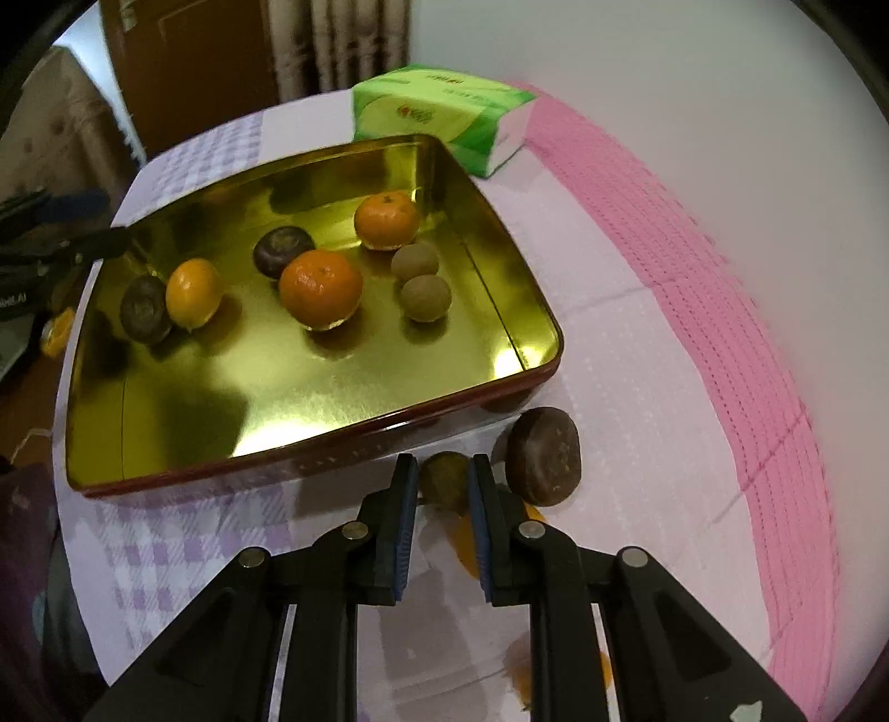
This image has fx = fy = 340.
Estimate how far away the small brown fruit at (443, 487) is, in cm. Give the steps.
Actual size ~ 2.4 cm
Edges: (442, 510), (445, 451)
Size in the image = sqrt((445 - 442)**2 + (510 - 451)**2) = 59 px
Depth = focal length * actual size / size in the image = 340 * 2.4 / 59 = 13.8 cm
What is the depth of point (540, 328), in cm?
13.5
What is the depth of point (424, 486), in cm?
13.2
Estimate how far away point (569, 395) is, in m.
0.17
